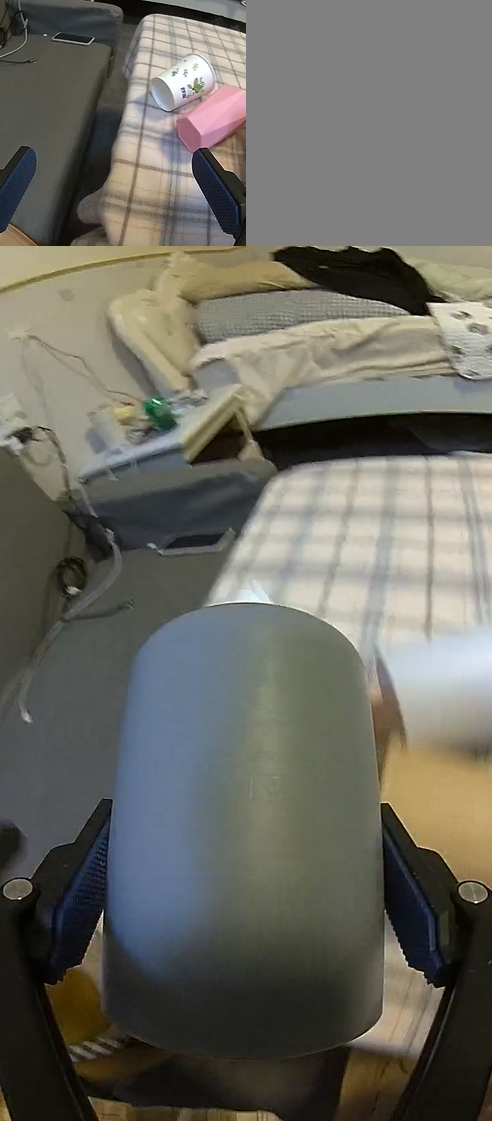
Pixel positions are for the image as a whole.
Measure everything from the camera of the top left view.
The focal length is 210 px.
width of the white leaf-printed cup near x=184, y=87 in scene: 6 centimetres.
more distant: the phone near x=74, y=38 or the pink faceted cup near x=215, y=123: The phone.
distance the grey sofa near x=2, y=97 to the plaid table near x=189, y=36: 56 centimetres.
